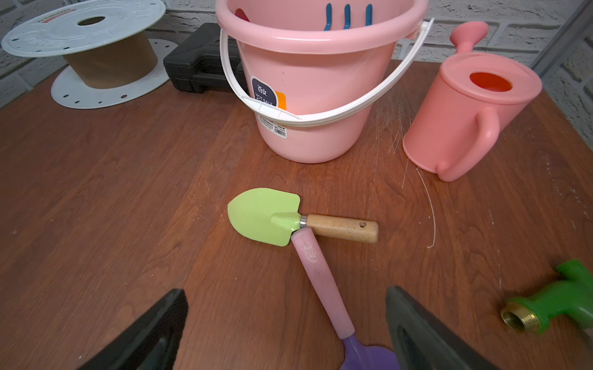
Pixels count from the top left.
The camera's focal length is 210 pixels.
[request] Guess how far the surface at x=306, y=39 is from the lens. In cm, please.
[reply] 15.8 centimetres
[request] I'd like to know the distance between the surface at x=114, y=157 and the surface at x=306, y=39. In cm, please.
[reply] 37.8 centimetres
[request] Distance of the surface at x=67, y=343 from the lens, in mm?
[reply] 212 millimetres
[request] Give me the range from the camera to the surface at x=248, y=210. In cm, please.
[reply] 28.0 centimetres
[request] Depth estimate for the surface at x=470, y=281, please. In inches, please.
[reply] 9.0 inches
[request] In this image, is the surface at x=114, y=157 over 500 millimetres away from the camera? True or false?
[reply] false
